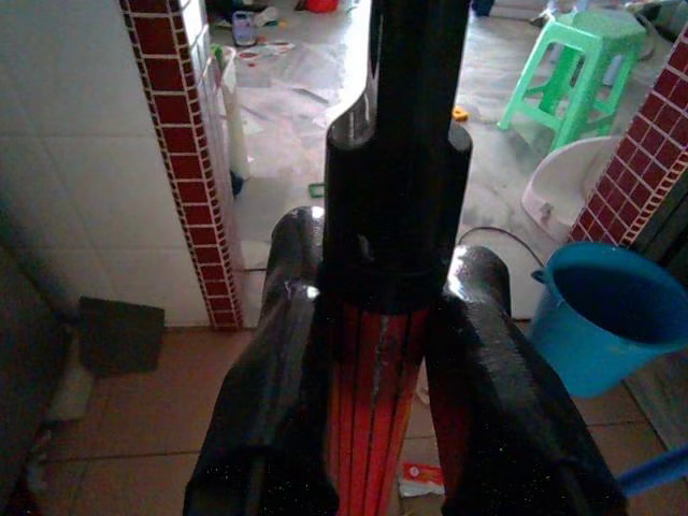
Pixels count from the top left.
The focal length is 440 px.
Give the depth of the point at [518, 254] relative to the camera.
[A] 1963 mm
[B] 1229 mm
[B]
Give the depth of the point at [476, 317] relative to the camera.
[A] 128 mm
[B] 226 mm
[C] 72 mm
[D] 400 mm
[C]
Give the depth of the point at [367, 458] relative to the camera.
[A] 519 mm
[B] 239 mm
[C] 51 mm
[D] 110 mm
[D]
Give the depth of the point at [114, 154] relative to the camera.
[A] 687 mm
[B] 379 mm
[A]
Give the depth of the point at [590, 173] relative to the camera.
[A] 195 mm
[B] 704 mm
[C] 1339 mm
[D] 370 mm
[C]
